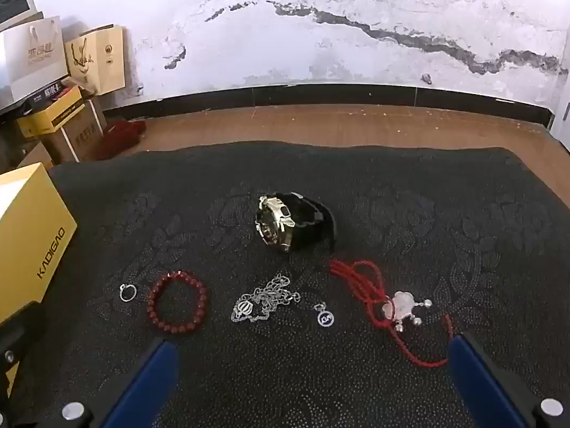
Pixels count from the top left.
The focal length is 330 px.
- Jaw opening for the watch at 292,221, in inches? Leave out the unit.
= 3.0
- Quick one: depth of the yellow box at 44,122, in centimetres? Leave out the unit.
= 96.2
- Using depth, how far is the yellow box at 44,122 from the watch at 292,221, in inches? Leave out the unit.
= 54.8
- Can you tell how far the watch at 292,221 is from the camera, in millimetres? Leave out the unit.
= 294
